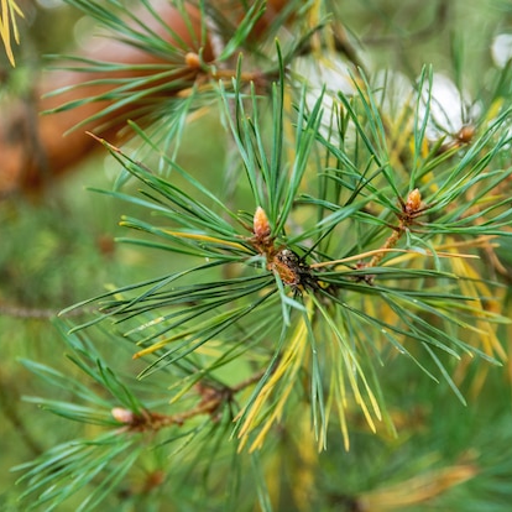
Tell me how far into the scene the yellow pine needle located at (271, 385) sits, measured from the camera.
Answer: 13 inches
